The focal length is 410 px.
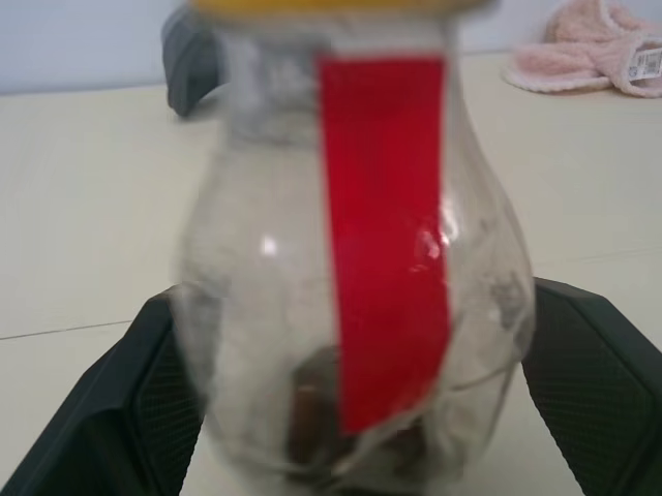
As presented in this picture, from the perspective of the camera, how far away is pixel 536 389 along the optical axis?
0.087 metres

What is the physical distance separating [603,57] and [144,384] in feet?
1.624

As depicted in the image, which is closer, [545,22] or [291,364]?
[291,364]

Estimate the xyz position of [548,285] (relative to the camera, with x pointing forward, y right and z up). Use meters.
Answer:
(0.075, 0.040, -0.006)

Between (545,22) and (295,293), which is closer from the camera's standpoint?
(295,293)

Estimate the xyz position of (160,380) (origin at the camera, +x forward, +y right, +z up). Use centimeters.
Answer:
(6.5, -2.7, -2.0)

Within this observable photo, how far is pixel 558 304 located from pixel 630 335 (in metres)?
0.011

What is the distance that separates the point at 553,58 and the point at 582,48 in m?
0.042

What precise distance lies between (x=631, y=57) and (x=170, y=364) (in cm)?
47.6

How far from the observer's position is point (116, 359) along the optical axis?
65 mm

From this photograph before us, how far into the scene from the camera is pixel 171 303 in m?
0.068

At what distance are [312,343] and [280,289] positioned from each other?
0.046 feet

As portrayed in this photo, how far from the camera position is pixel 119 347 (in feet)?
0.226

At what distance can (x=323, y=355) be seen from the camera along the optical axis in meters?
0.061

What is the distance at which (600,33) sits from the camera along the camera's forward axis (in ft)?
1.492

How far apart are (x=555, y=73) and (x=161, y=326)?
47.7 cm

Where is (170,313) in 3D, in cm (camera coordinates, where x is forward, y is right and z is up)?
(6.7, -2.6, -1.0)

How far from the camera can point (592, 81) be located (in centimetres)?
39.1

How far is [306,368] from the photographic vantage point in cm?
6.1

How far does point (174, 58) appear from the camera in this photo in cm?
34.8

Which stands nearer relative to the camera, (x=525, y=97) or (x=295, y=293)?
(x=295, y=293)
